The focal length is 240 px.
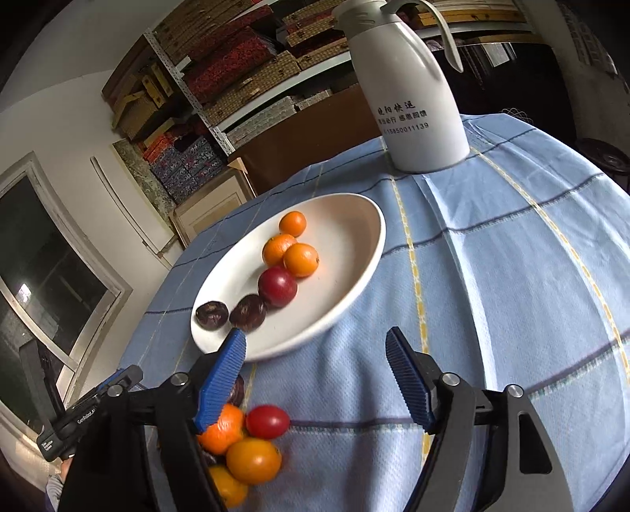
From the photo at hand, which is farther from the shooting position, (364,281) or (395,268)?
(395,268)

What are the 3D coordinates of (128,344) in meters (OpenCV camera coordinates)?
(-0.439, 0.178, 0.418)

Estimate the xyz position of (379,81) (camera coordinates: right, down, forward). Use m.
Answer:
(0.087, -0.262, 0.257)

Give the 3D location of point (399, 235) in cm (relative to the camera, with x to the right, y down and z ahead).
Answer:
(8.9, -3.6, 25.1)

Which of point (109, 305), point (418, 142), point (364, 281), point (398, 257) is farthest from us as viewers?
point (109, 305)

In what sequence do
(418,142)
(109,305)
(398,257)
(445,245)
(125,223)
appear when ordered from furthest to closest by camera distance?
(125,223)
(109,305)
(418,142)
(398,257)
(445,245)

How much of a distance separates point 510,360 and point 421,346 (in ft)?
0.220

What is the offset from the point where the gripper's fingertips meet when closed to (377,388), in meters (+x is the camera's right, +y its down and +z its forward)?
(0.041, 0.046, 0.019)

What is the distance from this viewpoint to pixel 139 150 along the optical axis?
3.964ft

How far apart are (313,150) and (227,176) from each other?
475mm

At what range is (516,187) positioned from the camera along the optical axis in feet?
0.654

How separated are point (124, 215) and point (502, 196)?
5.474 feet

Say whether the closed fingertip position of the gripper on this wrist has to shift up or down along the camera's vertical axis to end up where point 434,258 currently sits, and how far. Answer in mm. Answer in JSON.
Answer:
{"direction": "up", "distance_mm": 45}

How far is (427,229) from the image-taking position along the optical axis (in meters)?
0.236

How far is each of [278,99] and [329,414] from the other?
131.2 centimetres

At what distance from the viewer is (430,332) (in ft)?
0.521

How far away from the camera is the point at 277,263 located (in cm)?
27.4

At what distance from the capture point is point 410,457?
0.338 ft

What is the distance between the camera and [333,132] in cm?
101.3

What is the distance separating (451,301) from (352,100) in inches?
42.56

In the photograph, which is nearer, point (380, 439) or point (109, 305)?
point (380, 439)

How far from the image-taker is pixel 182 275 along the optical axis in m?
0.520

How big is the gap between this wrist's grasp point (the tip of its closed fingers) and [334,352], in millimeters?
66

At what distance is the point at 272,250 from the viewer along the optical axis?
27.5 centimetres

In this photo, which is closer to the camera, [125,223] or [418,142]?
[418,142]

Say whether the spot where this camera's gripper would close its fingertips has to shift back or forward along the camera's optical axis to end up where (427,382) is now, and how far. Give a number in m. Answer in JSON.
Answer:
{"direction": "back", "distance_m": 0.059}

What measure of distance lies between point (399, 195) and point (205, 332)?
30.4cm
